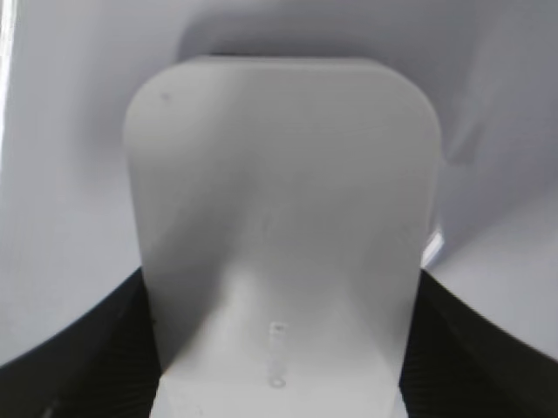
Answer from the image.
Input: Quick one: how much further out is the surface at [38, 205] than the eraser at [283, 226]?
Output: 5.2 centimetres
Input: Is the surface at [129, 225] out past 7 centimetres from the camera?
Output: yes
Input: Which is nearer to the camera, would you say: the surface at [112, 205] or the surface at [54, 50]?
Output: the surface at [54, 50]
